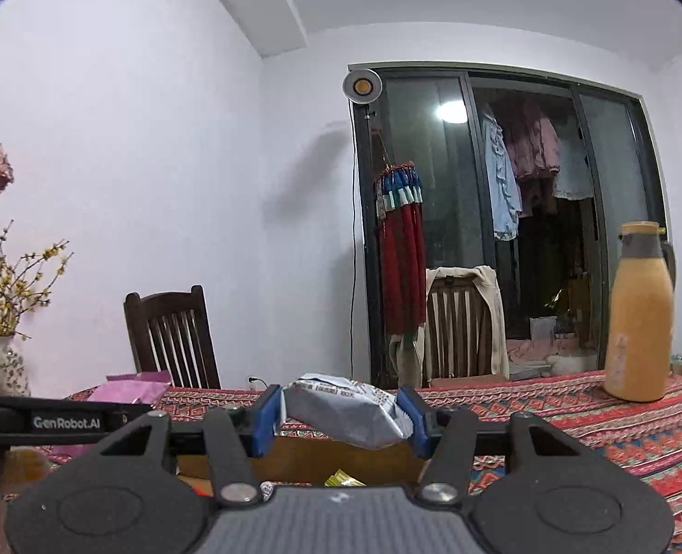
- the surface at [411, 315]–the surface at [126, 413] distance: 143 cm
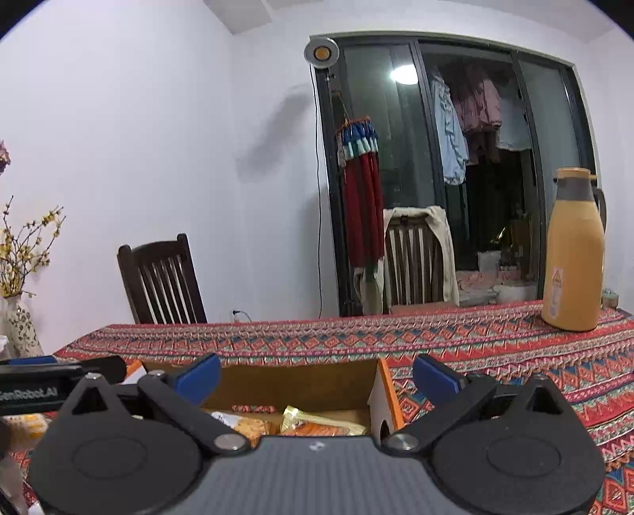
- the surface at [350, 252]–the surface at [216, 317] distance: 78 cm
